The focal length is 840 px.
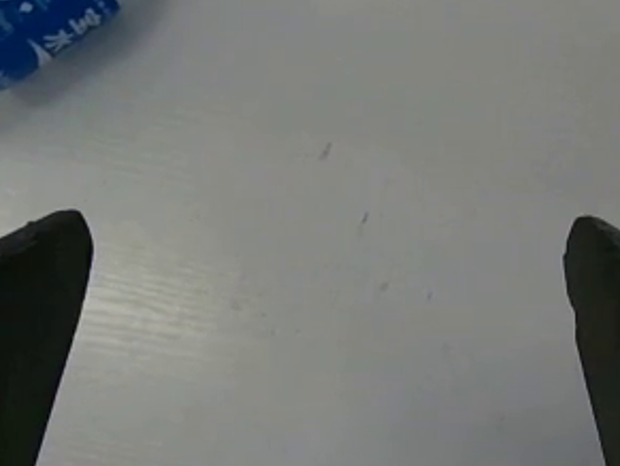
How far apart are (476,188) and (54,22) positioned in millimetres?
195

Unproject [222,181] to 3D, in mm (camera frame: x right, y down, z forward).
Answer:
(-39, -24, 378)

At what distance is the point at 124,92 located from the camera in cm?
38.7

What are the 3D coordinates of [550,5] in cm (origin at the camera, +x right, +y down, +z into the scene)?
(11.4, -10.7, 38.0)

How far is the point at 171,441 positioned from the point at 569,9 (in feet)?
0.863

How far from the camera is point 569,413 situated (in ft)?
1.171

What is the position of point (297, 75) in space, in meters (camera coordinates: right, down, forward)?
(-0.006, -0.073, 0.383)

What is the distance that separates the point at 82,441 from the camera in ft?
1.206

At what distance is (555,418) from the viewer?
35.7 centimetres

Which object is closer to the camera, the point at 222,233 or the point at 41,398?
the point at 41,398

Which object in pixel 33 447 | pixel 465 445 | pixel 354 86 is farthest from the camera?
pixel 354 86

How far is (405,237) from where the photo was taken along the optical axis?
0.370 metres

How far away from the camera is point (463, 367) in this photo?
0.362 metres

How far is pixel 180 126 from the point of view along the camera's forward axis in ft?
1.256

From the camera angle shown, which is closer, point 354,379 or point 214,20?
point 354,379

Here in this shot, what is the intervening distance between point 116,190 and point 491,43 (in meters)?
0.184

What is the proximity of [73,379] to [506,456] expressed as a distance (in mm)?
185

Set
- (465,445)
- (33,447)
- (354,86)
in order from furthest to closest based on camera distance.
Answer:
(354,86), (465,445), (33,447)

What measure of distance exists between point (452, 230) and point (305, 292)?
70 mm

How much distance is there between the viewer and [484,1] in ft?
1.255

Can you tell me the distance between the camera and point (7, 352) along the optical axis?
0.404 ft

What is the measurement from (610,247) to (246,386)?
261 millimetres

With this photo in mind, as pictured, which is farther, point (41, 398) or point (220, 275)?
point (220, 275)
